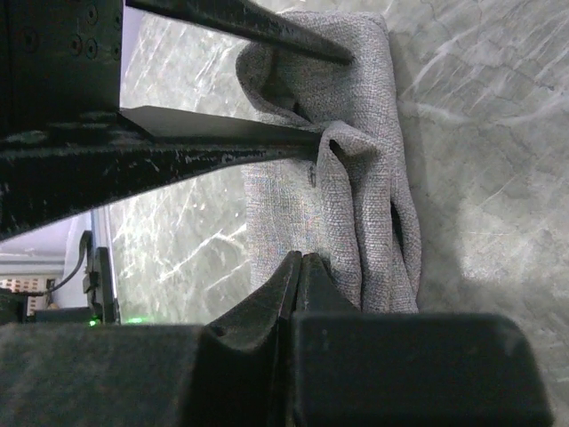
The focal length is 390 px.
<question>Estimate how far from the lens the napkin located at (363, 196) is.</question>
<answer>121 mm</answer>
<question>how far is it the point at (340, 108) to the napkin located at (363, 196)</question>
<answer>36 mm</answer>
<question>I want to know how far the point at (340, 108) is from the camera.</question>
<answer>136 mm</answer>
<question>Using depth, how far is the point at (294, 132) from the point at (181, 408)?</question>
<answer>107 mm</answer>
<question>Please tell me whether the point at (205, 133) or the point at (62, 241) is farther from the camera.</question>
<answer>the point at (62, 241)</answer>
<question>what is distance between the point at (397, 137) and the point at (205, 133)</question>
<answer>61 mm</answer>
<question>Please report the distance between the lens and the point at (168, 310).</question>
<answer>303 mm</answer>
